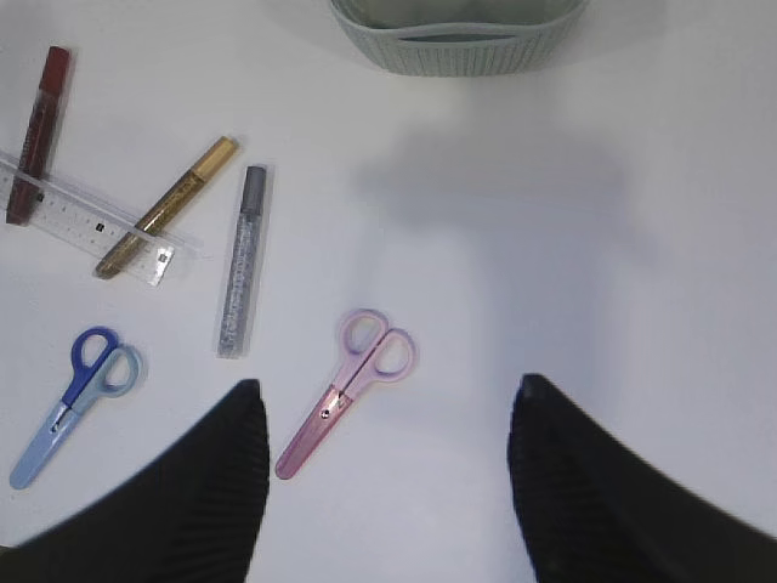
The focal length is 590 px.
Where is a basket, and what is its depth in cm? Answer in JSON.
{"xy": [455, 30], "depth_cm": 31.7}
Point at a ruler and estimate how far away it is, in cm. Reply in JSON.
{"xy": [84, 220], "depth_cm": 41.0}
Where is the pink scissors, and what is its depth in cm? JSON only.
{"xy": [345, 407], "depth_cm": 38.7}
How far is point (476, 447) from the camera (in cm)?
37.9
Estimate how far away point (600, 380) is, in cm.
37.3
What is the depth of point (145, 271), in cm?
41.5
